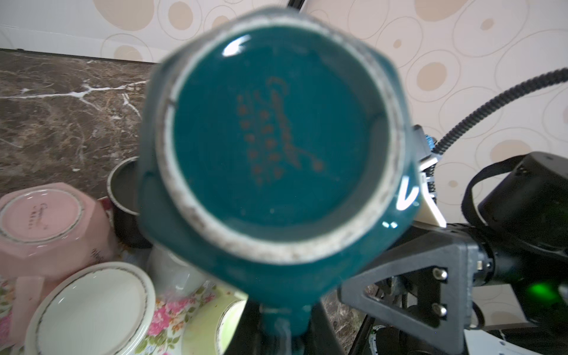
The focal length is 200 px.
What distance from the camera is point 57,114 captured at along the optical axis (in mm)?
315

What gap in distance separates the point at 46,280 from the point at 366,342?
45.3cm

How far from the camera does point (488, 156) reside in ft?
1.434

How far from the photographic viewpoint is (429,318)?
0.424 feet

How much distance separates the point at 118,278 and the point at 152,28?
0.514 meters

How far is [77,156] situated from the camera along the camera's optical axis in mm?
298

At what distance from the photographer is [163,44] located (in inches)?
19.59

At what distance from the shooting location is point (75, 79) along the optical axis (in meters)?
0.362

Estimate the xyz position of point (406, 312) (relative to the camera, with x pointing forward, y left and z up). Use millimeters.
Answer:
(130, -82, -82)

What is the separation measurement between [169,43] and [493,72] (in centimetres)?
73.0

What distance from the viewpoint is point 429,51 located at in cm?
45.3

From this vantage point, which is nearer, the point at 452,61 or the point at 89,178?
the point at 89,178

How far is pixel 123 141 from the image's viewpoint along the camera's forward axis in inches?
13.63

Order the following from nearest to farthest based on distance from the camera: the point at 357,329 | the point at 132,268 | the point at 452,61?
the point at 132,268
the point at 357,329
the point at 452,61

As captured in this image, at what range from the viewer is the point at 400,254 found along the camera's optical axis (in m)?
0.129

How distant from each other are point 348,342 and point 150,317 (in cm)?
33.7

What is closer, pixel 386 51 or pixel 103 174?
pixel 103 174

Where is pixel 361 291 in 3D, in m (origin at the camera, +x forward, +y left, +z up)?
(0.128, -0.052, -0.069)

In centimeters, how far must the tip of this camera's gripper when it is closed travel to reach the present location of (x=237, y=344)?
4.1

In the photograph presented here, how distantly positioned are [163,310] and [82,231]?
0.142 meters

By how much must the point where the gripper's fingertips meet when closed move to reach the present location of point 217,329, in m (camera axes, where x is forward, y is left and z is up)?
(0.093, 0.059, -0.083)

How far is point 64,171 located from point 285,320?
1.250 feet

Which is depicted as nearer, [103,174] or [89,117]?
[103,174]

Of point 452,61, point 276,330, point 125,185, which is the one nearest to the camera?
point 276,330

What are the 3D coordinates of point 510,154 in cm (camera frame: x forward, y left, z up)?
(41.5, -48.0, 4.6)

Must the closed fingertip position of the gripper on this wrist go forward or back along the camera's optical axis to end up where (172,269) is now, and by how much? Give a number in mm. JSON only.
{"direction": "forward", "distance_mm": 112}

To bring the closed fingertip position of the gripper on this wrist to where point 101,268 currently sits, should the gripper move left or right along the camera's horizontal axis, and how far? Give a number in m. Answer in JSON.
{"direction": "left", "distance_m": 0.169}
